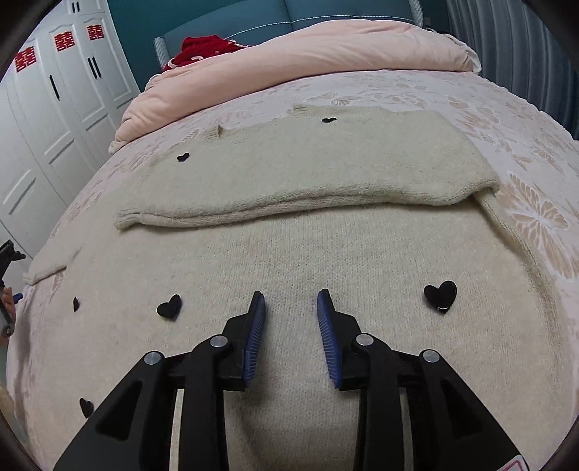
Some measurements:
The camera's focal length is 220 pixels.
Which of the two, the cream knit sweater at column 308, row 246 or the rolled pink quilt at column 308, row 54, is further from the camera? The rolled pink quilt.
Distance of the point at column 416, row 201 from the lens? About 14.2 centimeters.
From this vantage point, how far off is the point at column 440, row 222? About 13.1 centimeters.
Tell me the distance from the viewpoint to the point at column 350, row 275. About 12.2 centimeters.
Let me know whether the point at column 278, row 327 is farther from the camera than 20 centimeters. No.
